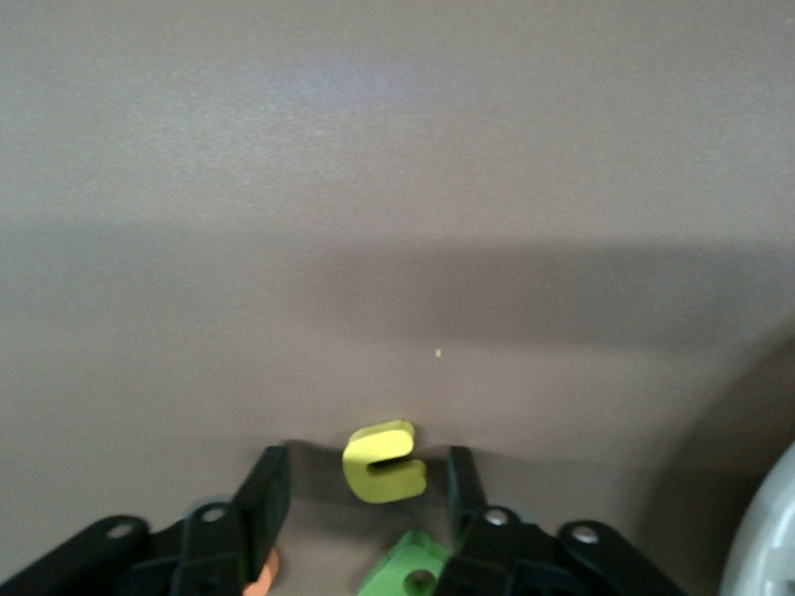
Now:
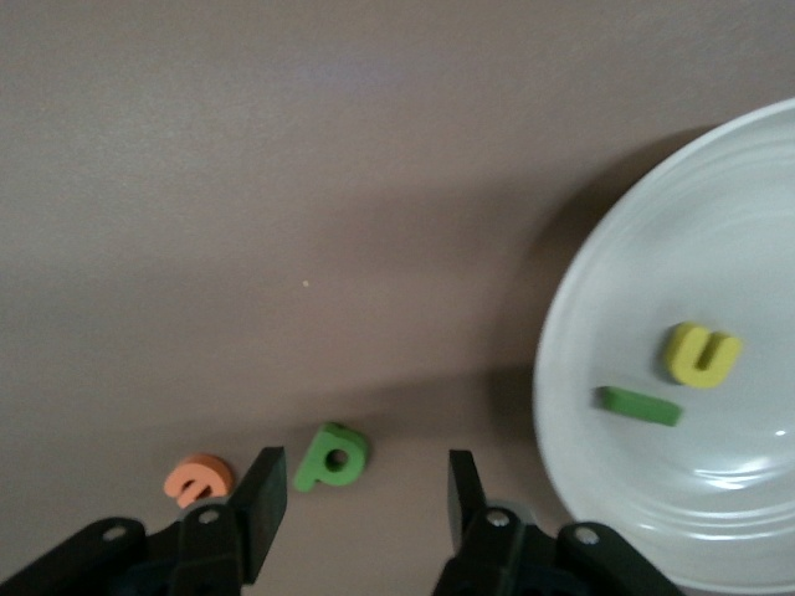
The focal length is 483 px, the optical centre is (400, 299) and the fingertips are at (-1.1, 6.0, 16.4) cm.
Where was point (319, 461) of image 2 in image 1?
[397, 581]
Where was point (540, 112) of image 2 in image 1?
out of view
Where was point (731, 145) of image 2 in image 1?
out of view
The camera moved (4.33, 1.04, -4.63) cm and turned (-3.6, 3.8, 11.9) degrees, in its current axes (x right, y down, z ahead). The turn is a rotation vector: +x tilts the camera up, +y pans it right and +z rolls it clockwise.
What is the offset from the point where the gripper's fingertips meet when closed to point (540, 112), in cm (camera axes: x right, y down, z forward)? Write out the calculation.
In image 1: out of view, so can't triangulate
Estimated depth ≈ 17.7 cm
Right of the camera = (x − centre x) × depth ÷ focal length = (540 − 400) × 17.7 ÷ 483 = 5.1 cm
Down from the camera = (y − centre y) × depth ÷ focal length = (112 − 299) × 17.7 ÷ 483 = -6.9 cm
Offset = (right, down, depth) − fingertips = (5.1, -6.9, 17.7) − (-1.1, 6.0, 16.4) = (6.2, -12.9, 1.3) cm
Would the fingertips close on that exact spot? no
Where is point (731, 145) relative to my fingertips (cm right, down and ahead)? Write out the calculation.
In image 1: out of view, so can't triangulate
Estimated depth ≈ 16.6 cm
Right of the camera ≈ 11.5 cm
Down from the camera ≈ -5.4 cm
Offset = (right, down, depth) − fingertips = (11.5, -5.4, 16.6) − (-1.1, 6.0, 16.4) = (12.6, -11.4, 0.2) cm
Would the fingertips close on that exact spot? no
